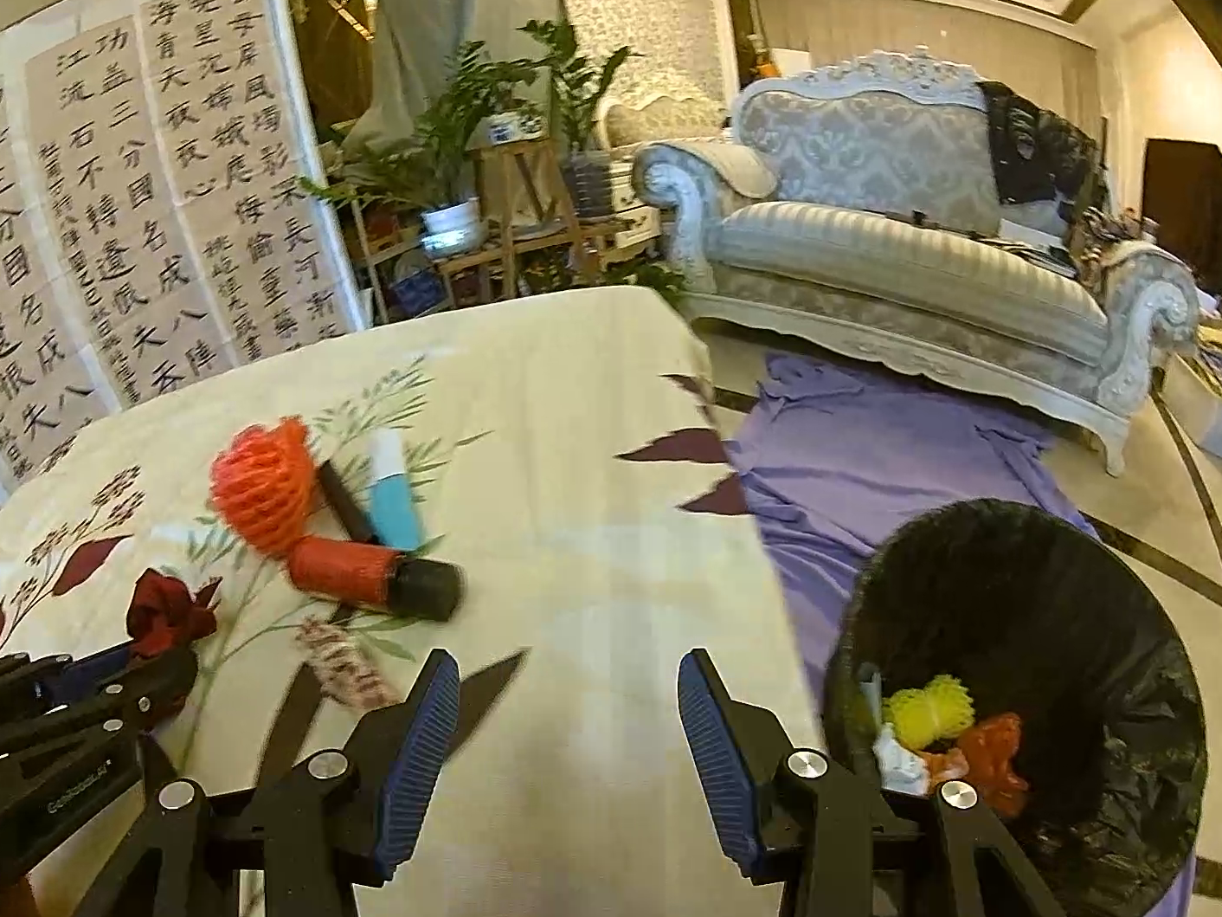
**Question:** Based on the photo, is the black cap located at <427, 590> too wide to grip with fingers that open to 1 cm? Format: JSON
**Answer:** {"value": true}

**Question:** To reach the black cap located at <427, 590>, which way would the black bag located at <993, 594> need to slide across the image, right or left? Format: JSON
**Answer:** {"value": "left"}

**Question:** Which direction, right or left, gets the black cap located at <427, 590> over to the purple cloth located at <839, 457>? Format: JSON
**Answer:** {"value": "right"}

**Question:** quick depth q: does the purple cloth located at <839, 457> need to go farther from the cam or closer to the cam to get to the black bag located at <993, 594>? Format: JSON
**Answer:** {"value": "closer"}

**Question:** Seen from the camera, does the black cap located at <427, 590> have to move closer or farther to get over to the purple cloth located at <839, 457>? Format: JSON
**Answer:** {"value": "farther"}

